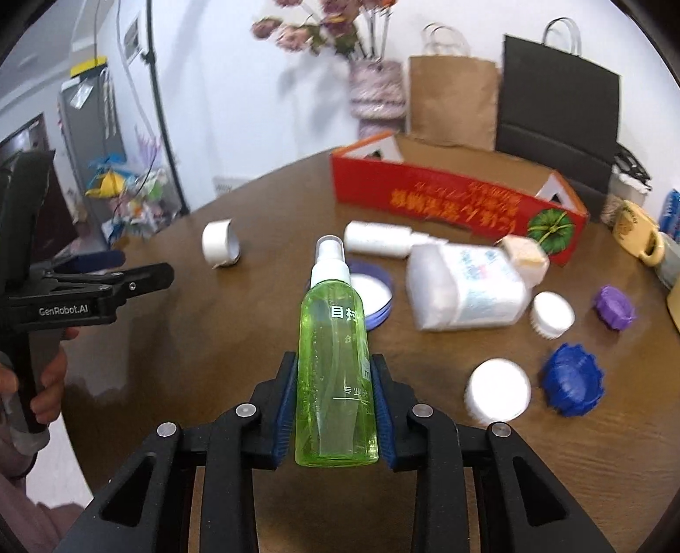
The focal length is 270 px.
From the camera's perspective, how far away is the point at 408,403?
0.262ft

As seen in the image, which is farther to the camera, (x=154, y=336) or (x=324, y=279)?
(x=154, y=336)

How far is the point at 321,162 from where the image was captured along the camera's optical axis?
0.55 m

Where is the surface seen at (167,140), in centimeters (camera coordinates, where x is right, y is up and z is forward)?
(-51.8, 42.1, 61.8)

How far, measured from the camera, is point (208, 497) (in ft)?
0.12

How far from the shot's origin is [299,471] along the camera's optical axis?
0.11m

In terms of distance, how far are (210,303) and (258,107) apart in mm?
861

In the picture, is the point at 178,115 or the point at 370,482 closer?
the point at 370,482

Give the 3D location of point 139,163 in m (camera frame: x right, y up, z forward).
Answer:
(-1.560, 0.913, 1.541)

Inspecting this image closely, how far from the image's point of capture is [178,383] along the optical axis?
15.6 cm

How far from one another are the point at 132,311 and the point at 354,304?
24.4cm

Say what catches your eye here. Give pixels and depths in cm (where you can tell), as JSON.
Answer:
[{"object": "purple cap", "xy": [613, 307]}, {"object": "green spray bottle", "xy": [332, 342], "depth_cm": 10.4}, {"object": "red cardboard box", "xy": [452, 198], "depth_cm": 27.7}, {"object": "brown table", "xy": [233, 377], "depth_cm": 16.1}, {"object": "clear jar", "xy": [465, 290]}, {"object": "white bottle", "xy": [377, 240], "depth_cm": 24.4}]

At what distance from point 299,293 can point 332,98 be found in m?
0.67

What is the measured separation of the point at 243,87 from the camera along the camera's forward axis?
759 mm

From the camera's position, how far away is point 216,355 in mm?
176

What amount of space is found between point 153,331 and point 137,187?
172.1 cm

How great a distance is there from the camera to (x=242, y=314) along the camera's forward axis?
0.21m

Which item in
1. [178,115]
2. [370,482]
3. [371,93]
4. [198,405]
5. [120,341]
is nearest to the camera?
[370,482]
